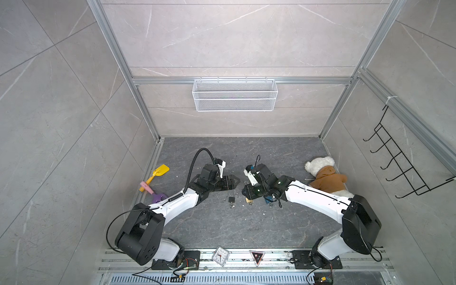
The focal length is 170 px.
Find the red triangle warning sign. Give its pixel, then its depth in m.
(258, 255), 0.760 m
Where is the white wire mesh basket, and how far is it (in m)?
(207, 98), 0.956 m
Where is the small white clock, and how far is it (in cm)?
(220, 255), 74.6 cm
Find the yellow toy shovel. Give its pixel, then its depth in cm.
(163, 168), 105.6 cm
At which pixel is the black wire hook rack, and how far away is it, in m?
(400, 174), 0.665 m
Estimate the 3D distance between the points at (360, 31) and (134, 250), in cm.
118.9
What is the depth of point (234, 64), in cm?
88.7
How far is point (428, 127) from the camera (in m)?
0.591
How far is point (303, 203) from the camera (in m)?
0.557
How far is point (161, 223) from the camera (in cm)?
44.1
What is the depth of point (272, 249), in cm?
78.8
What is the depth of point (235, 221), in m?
0.862
